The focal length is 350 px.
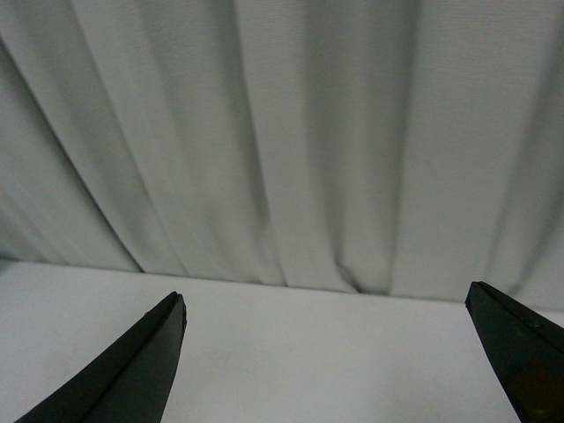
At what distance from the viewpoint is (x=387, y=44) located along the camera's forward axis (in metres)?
0.26

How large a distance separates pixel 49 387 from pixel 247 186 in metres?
0.33

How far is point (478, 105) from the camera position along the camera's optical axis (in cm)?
26.9

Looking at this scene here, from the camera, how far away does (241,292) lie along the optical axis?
48.7 centimetres

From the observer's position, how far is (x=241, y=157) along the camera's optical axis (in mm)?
352

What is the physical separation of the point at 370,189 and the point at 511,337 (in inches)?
10.93

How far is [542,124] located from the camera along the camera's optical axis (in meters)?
0.27

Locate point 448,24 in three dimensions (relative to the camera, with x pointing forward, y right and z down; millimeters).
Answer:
(240, 115, -133)

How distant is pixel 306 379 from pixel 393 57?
32.2 centimetres

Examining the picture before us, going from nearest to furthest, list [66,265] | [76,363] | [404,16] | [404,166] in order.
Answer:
[404,16] < [404,166] < [76,363] < [66,265]

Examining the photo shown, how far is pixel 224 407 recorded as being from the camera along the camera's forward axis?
14.17 inches

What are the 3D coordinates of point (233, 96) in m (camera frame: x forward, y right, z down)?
(0.312, -0.043, -0.106)

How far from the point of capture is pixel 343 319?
1.413ft

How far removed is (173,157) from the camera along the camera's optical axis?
36.2 cm

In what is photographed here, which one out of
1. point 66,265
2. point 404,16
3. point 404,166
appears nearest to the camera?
point 404,16

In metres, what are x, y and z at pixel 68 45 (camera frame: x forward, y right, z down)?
(0.318, -0.196, -0.156)

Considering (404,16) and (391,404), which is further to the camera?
(391,404)

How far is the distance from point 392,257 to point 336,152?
0.490ft

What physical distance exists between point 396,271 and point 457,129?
0.19 meters

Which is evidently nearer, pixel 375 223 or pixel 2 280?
pixel 375 223

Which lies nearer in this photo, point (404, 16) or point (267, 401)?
point (404, 16)

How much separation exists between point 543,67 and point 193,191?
0.33 meters

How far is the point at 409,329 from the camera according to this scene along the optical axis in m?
0.41
